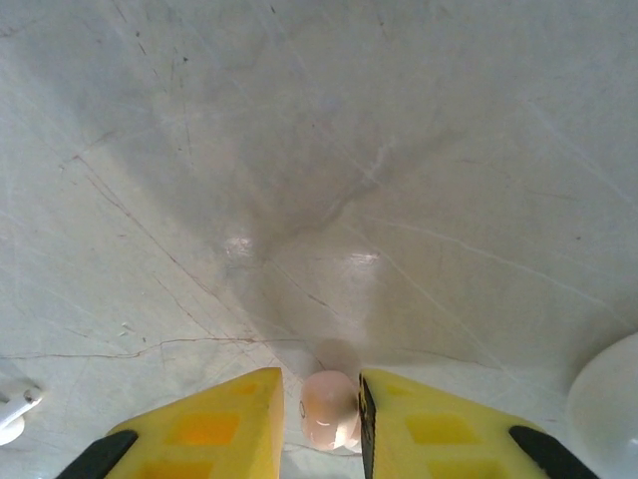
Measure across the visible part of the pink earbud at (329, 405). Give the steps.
Physical size ≈ 1.8 cm
Opposite edges: (328, 370), (331, 449)
Apparent size = sqrt((331 - 328)^2 + (449 - 370)^2) = 79 px
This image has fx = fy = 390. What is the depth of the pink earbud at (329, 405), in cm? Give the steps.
Distance from the camera = focal length * physical size / apparent size = 390 * 1.8 / 79 = 8.9 cm
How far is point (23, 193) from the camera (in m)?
0.09
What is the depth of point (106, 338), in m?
0.11
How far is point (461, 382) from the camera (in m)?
0.10
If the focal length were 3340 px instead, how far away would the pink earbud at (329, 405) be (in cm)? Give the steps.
Distance from the camera = focal length * physical size / apparent size = 3340 * 1.8 / 79 = 76.1 cm
